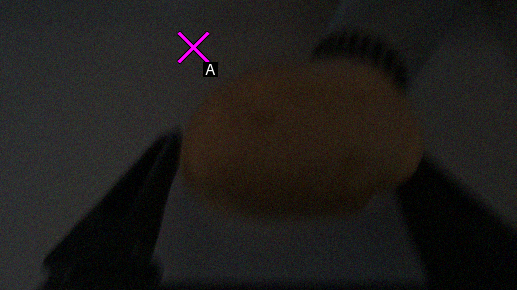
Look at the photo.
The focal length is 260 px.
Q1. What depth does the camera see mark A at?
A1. About 20.5 centimetres

